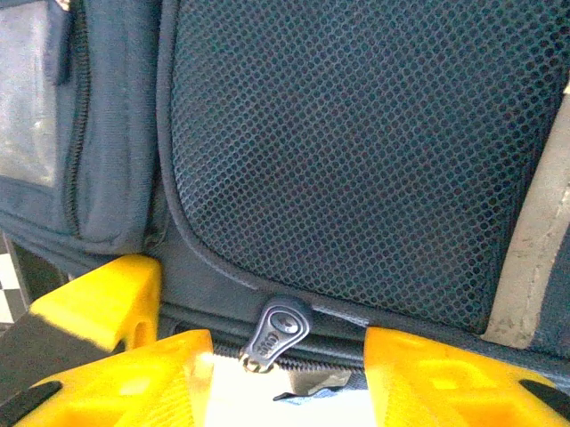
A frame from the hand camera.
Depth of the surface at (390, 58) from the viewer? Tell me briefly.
The surface at (390, 58) sits 83 mm from the camera.
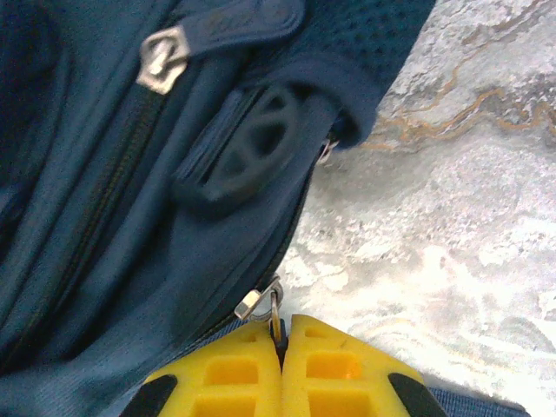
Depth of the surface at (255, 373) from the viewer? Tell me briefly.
The surface at (255, 373) sits 69 mm from the camera.
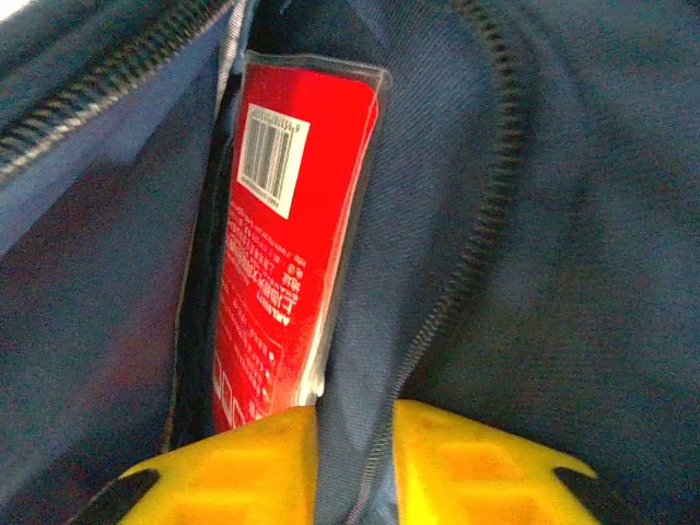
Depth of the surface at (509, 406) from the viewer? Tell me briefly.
The surface at (509, 406) sits 80 mm from the camera.
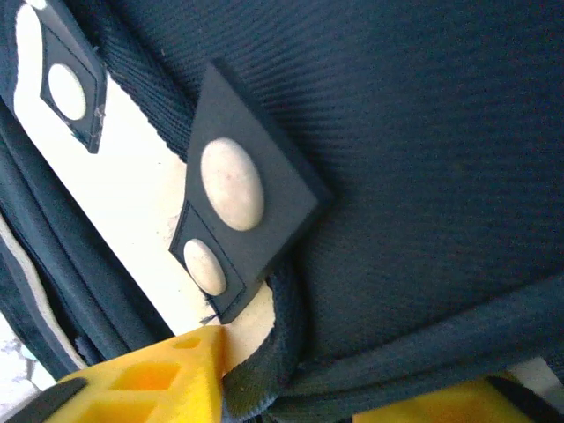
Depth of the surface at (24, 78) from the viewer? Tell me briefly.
The surface at (24, 78) sits 104 mm from the camera.
